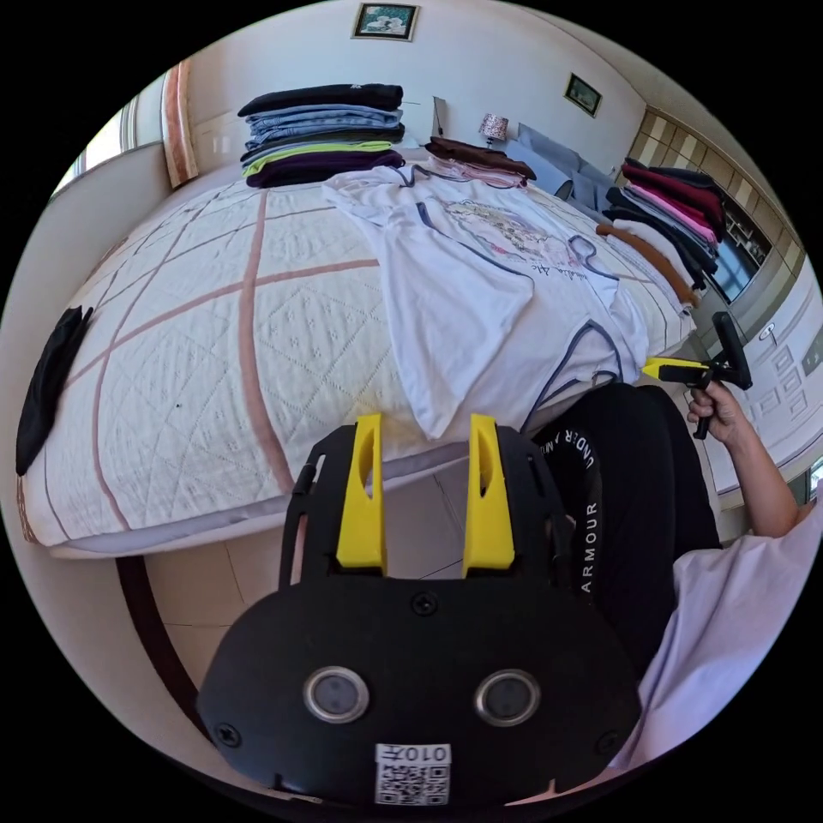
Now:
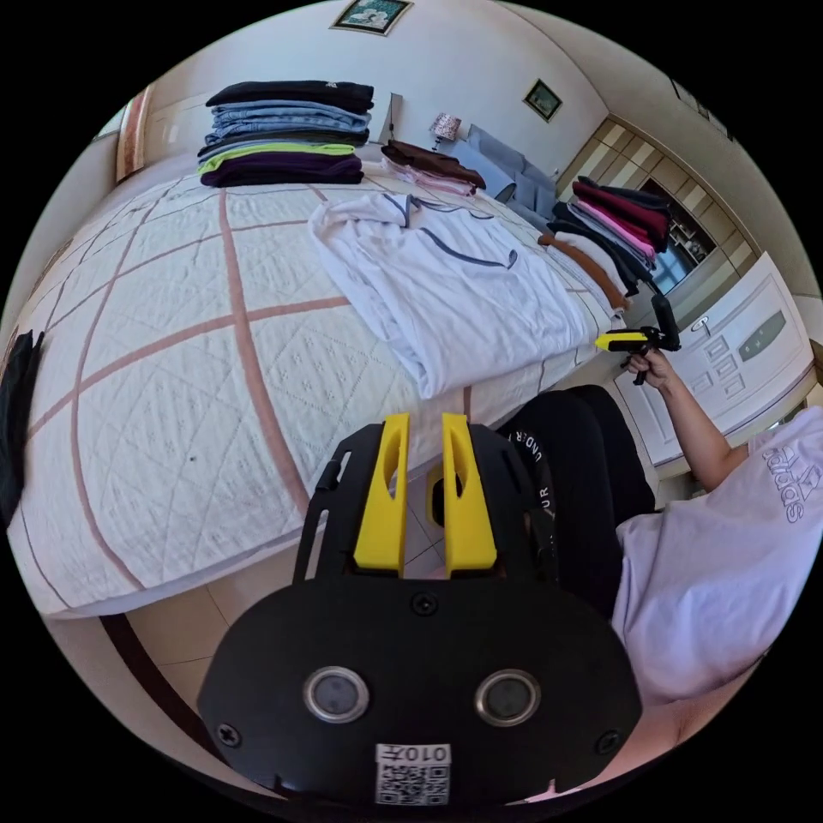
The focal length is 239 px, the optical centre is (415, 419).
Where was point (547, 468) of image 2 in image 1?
[599, 479]
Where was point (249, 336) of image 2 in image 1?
[251, 297]
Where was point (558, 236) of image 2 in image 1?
[616, 224]
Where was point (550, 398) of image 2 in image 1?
[609, 392]
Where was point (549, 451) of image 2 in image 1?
[602, 459]
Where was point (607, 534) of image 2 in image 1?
[662, 567]
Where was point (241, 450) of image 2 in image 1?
[220, 401]
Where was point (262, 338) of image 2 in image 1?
[263, 298]
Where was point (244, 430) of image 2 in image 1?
[226, 382]
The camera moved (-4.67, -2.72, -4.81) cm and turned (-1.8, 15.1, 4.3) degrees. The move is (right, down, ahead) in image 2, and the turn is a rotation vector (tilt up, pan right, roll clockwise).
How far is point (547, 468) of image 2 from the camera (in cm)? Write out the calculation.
In image 1: (599, 479)
Lens distortion: too large to triangulate
Depth ≈ 32.6 cm
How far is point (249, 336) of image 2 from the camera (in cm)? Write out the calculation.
In image 1: (251, 297)
Lens distortion: too large to triangulate
Depth ≈ 16.4 cm
